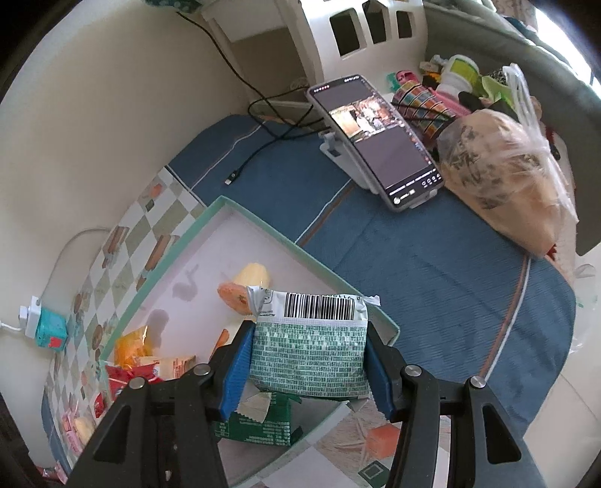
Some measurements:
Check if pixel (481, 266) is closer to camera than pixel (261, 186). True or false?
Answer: True.
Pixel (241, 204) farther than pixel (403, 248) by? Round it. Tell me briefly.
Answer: Something like 8 cm.
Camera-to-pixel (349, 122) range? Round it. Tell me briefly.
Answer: Depth: 20 cm.
